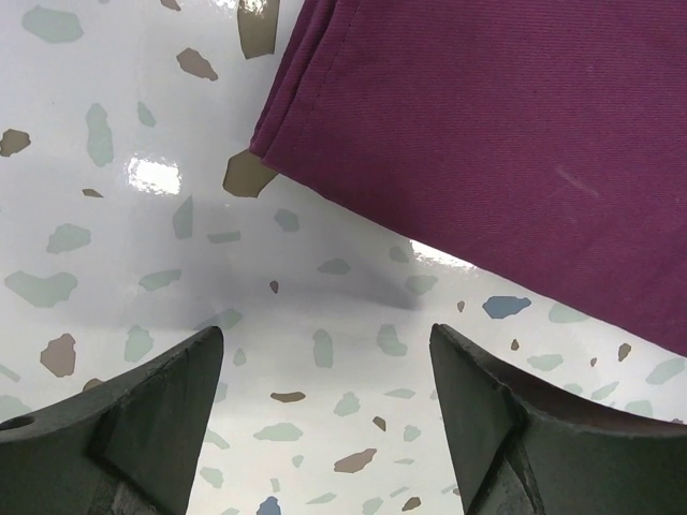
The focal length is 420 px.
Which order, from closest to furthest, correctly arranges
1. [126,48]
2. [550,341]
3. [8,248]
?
[126,48]
[8,248]
[550,341]

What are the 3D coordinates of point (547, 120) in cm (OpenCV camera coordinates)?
(6.3, -4.5, 13.3)

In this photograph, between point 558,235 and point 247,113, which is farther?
point 558,235

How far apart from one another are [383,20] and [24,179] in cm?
11.5

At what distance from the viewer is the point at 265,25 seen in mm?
113

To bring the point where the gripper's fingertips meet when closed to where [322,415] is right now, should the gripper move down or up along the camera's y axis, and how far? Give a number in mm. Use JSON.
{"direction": "down", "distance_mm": 43}

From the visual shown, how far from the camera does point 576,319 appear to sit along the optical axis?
0.174m

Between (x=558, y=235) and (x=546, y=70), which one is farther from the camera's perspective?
(x=558, y=235)

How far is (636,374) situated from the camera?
0.194m

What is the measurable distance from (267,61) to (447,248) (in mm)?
85

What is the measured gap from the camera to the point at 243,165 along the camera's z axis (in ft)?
0.426

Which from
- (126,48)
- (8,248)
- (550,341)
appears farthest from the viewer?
(550,341)

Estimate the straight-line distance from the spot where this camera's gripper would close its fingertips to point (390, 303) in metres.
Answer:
0.027

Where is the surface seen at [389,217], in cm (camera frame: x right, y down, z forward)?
(1.3, -1.5, 14.2)

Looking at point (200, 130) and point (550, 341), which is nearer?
point (200, 130)

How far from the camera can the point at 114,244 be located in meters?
0.136

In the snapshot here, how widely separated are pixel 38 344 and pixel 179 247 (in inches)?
2.65

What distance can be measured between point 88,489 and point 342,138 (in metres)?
0.105

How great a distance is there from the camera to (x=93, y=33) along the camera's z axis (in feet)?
0.359

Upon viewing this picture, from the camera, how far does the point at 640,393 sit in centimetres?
20.0

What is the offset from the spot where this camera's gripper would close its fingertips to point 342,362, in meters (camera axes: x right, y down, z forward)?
(0.005, 0.017, 0.022)

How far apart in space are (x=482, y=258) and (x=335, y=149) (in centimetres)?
6.7

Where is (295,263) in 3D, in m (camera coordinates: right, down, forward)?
(-0.019, 0.001, 0.147)

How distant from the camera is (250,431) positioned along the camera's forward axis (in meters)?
0.182

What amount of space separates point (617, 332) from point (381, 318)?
0.106 m

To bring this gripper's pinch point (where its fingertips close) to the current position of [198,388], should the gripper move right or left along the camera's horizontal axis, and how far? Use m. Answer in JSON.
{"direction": "left", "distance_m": 0.036}

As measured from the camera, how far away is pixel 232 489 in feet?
0.649
